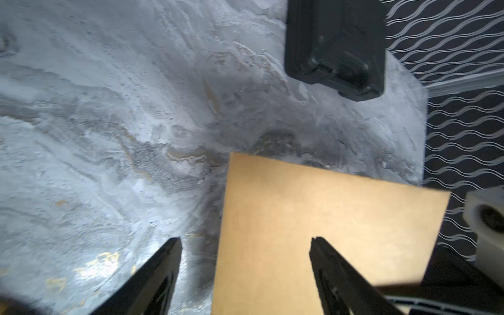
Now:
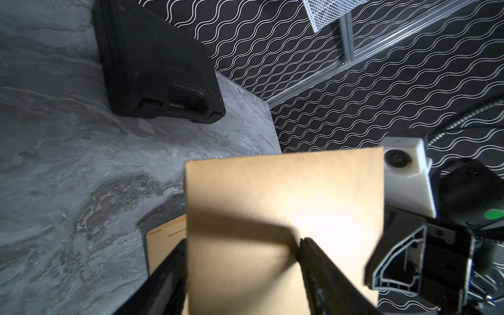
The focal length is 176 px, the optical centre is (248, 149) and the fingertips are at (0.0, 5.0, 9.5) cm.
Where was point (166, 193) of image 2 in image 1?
[303, 157]
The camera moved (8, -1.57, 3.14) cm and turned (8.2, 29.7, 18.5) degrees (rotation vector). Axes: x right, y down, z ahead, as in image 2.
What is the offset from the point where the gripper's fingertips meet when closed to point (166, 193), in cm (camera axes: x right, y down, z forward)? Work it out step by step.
Same point in image 1: (303, 157)
Lens distortion: small
With the camera's turn undone = (303, 157) rotated by (-8.2, -29.7, -18.5) degrees = (215, 179)
Parallax in x = 215 - 166 = 49 px
Pixels from centre = 215 - 248 = -33 px
Depth = (focal length · move right - pixels from centre · move ahead) / parallax = (176 · 8 - (-33) · 3.14) / 49 = (1408 - (-103.62)) / 49 = 1511.62 / 49 = 30.8 cm
Right of the camera ≈ -14.3 cm
Down from the camera ≈ 7.3 cm
From the fingertips = (right, down, depth) - fingertips = (-14.3, 7.3, 30.8) - (0.0, 5.0, 9.5) = (-14.3, 2.3, 21.3) cm
Between the fingers? no
